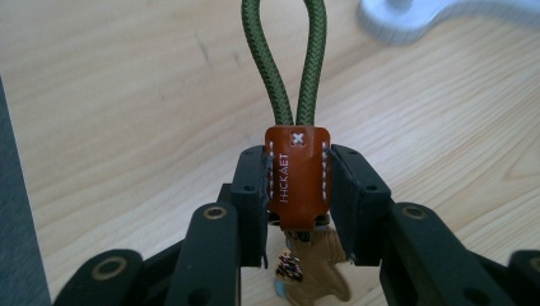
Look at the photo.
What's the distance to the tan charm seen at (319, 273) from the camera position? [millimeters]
109 mm
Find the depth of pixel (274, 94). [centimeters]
11.0 cm
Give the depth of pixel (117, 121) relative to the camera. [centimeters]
20.4 cm
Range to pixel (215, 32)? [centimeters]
23.4 cm
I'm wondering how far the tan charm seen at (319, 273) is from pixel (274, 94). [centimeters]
7.3 cm
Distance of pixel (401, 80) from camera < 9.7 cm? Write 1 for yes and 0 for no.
0
